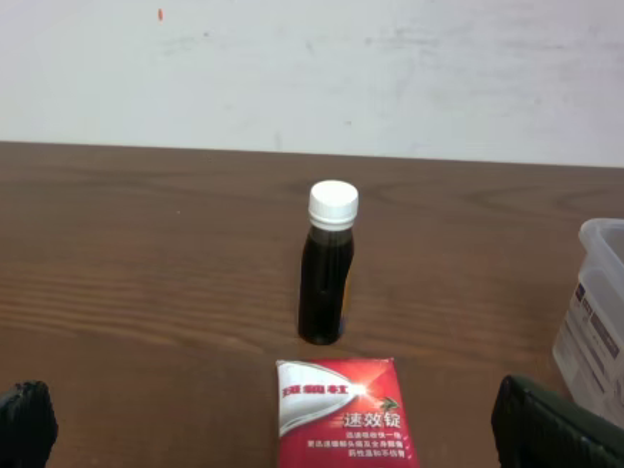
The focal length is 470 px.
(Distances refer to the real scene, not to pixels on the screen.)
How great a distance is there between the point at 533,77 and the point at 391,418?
46.1 cm

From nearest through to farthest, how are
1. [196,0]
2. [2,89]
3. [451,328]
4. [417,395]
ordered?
1. [417,395]
2. [451,328]
3. [196,0]
4. [2,89]

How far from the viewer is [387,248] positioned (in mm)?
440

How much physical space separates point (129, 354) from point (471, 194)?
1.310 ft

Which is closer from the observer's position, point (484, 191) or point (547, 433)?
point (547, 433)

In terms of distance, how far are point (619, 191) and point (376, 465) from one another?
1.594 feet

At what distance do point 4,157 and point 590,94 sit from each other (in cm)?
72.5

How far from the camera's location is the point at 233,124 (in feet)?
1.950

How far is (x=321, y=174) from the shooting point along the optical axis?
56.7 centimetres

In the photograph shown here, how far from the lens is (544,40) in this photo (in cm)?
52.9

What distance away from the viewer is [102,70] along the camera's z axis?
22.10 inches

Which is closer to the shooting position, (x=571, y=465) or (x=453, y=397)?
(x=571, y=465)

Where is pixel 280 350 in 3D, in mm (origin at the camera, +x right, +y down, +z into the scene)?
(-23, 82, 327)

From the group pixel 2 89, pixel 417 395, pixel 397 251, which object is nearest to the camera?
pixel 417 395

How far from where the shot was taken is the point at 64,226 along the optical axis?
447mm

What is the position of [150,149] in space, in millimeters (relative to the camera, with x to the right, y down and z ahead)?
(-220, -116, 613)

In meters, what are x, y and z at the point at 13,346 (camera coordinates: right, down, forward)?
(-0.215, 0.081, 0.312)

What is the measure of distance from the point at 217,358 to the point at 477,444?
0.554ft

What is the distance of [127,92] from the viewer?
0.575 m

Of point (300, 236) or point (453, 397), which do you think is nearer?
point (453, 397)

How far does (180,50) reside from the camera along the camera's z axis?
0.546 meters

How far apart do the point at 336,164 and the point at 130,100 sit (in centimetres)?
27.8

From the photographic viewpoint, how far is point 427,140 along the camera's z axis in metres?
0.596
